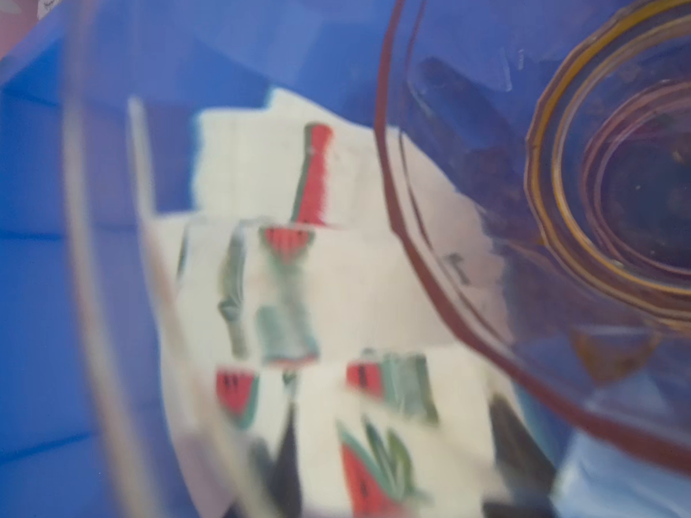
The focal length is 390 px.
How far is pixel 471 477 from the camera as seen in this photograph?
100mm

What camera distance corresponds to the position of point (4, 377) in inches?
7.95

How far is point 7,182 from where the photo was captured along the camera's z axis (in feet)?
0.653

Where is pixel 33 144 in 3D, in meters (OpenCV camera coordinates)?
(-0.149, -0.053, 0.204)

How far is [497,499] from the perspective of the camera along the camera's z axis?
78mm

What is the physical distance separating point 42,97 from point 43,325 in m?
0.103

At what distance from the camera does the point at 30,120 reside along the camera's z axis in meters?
0.202

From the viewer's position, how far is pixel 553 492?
0.308 feet

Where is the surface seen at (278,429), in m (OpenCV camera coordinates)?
(-0.020, 0.049, 0.128)

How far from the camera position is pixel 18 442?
206mm

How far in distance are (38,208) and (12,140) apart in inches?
1.20

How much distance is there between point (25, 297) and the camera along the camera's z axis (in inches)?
8.10

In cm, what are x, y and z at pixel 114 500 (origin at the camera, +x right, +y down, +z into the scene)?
(-12.1, 12.0, 23.3)

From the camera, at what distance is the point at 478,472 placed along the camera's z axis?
0.101 meters
